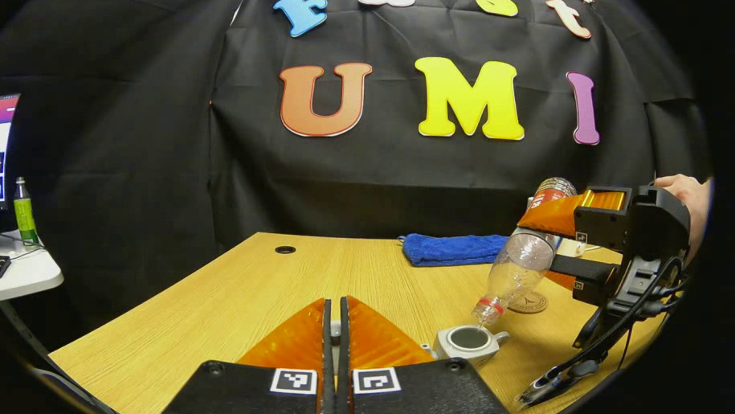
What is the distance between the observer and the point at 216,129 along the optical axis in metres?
0.760

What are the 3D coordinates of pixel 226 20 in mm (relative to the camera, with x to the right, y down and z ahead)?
(-568, -901, 683)

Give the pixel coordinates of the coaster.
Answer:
(529, 301)

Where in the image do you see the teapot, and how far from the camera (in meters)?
(469, 340), 0.214 meters

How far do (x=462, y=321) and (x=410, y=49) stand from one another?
2.860 feet

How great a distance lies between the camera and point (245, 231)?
0.834m

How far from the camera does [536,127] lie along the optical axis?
26.59 inches

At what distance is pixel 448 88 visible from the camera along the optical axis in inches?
27.67

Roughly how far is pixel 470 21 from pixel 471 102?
1.347 ft

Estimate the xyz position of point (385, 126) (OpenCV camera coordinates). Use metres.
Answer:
(0.058, -0.276, 0.745)

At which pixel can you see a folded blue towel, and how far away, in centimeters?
(453, 247), 61.0 centimeters

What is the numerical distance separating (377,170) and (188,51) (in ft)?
2.735

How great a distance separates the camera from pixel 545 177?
697mm

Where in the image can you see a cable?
(581, 366)

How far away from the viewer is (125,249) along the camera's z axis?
0.484 metres

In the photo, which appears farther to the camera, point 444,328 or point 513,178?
point 513,178

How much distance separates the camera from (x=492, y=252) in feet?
1.904

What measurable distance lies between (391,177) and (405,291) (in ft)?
1.352

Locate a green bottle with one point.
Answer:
(23, 213)

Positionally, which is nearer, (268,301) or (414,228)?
(268,301)

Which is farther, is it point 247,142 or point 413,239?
point 247,142

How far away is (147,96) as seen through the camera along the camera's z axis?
48.8 centimetres
